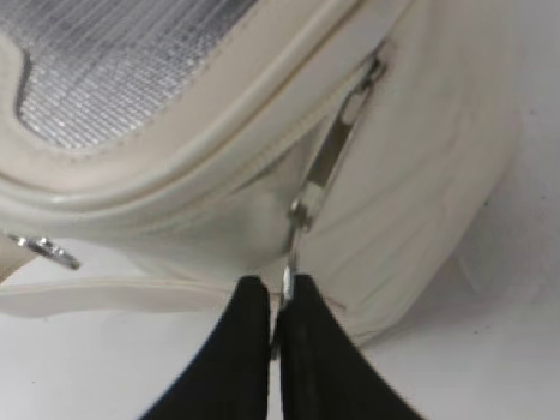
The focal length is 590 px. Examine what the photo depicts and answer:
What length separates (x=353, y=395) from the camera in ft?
0.256

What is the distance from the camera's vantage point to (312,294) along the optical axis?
0.356 ft

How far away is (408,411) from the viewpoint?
0.245 ft

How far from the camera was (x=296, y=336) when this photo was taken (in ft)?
0.309

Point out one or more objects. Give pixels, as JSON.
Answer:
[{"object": "zipper", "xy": [335, 150]}]

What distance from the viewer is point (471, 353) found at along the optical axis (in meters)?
0.203

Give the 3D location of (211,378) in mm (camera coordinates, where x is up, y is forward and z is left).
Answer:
(-24, 83, 10)

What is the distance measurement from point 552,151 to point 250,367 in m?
0.188

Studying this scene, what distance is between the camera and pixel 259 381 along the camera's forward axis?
3.38 inches

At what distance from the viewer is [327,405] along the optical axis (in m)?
0.076

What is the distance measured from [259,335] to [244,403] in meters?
0.019

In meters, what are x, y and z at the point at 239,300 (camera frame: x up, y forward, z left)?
(-0.016, 0.106, 0.007)

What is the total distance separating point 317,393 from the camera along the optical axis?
0.258 ft

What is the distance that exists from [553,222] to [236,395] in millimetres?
175

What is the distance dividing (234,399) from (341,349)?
2.0 centimetres
